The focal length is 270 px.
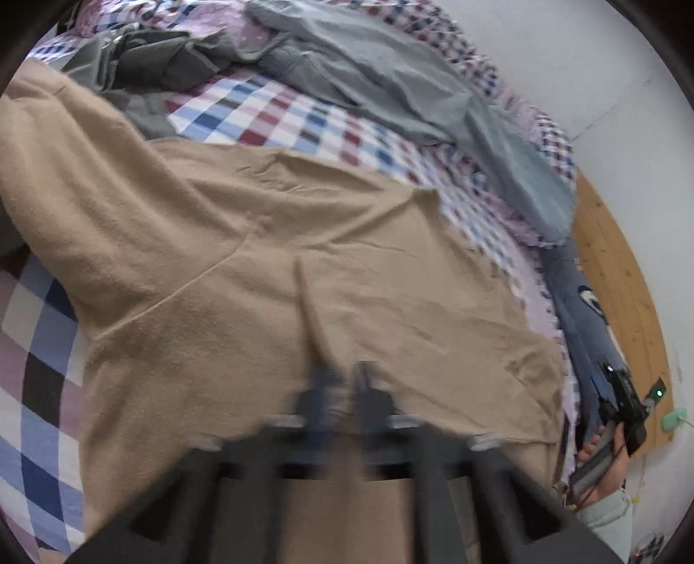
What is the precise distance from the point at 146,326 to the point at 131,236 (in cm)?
3.9

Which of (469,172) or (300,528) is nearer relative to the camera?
(300,528)

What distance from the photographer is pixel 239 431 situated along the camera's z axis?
95 millimetres

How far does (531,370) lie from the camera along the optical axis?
27.8 centimetres

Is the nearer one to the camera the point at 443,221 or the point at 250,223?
the point at 250,223

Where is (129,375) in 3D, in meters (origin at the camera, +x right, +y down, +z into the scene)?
(-0.082, 0.029, 0.076)

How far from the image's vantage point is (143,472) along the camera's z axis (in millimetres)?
66

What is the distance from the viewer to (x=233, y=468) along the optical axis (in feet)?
0.204

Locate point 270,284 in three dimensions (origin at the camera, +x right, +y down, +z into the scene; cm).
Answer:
(-3.7, -0.8, 13.5)

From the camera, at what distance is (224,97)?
0.205 metres

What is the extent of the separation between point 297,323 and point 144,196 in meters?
0.104

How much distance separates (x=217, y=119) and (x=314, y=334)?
21.9cm

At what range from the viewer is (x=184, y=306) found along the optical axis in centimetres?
9.7

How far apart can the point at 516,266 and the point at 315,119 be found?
48.0 cm

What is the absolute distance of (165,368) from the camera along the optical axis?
0.283ft

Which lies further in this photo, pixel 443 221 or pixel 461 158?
pixel 461 158

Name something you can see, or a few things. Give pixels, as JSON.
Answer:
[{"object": "wooden headboard", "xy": [616, 278]}, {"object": "dark grey crumpled garment", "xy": [156, 52]}]

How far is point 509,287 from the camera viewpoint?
377 millimetres
